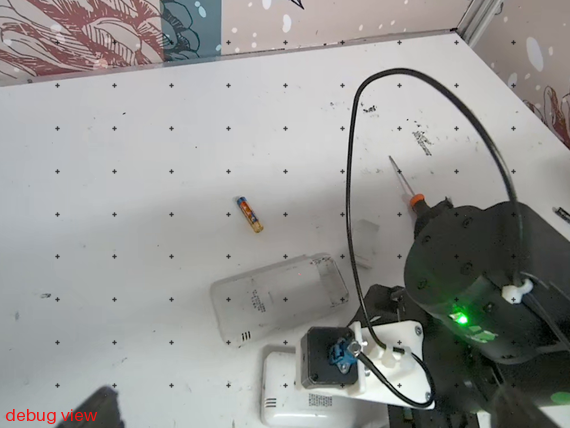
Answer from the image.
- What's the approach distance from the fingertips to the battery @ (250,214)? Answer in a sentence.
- Moving straight along its axis, the tool tip reaches the level of the battery @ (250,214) after 30.2 centimetres.
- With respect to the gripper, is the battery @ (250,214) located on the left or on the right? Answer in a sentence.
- To line up with the battery @ (250,214), the gripper must shift left.
